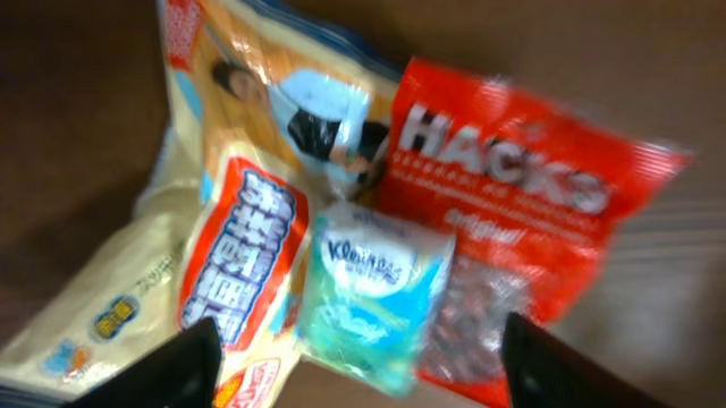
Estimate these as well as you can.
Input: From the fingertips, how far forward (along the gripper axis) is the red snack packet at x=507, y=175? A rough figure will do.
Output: 7 centimetres
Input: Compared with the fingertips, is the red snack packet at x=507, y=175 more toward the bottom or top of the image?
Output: top
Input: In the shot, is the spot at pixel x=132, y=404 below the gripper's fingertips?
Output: yes
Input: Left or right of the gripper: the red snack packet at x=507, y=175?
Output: right
